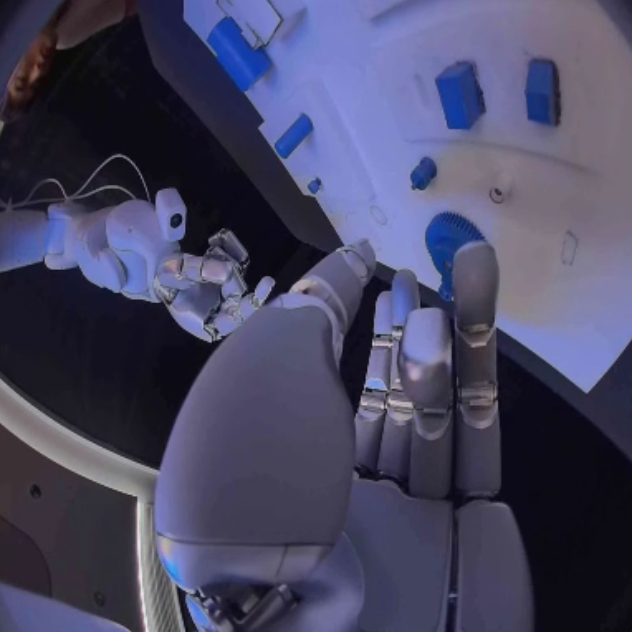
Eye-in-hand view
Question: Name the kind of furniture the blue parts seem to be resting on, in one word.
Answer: Table

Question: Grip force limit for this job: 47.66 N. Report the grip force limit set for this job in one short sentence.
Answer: The grip force limit is 47.66 N.

Question: depth of the blue gear seen at <450, 239>
I need it in inches. Reply in plain English.
Answer: The distance from the camera to the blue gear seen at <450, 239> comes out to 5.7 inches.

Question: Tell me how far into the scene pixel <391, 181> sits, measured from the camera. I need it in inches. Reply in plain English.
Answer: The distance from the camera to pixel <391, 181> is 7.0 inches.

Question: I want to know how far pixel <326, 166> is from the camera. I need it in inches. Reply in plain English.
Answer: Seen from the camera, pixel <326, 166> lies at a depth of 8.7 inches.

Question: What's the distance from my viewpoint to pixel <328, 222> (inches)? Reply in plain English.
Answer: Pixel <328, 222> lies at roughly 15.2 inches from the camera.

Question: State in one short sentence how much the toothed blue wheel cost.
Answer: I can't tell its cost from the photo.

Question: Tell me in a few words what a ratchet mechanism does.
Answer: Allows motion in one direction only

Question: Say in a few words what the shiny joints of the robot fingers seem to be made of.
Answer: Polished metal

